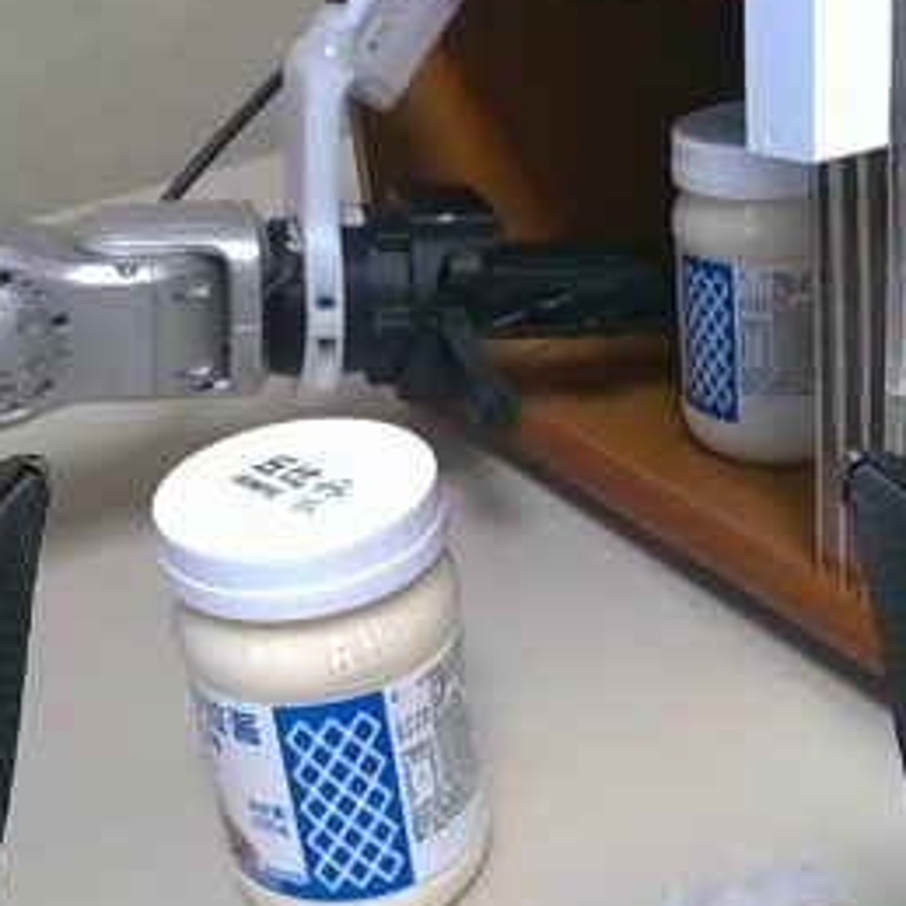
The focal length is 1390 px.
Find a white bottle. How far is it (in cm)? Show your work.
Location: (302, 529)
Endpoints: (198, 704), (460, 656)
Span in the image = √((460 − 198)² + (704 − 656)²) = 266 px
True span ≈ 5.2 cm
Distance from the camera = focal length × true span / span in the image = 1390 × 5.2 / 266 = 27.2 cm
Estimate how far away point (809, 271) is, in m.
0.34
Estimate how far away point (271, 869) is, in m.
0.28
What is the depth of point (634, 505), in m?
0.39
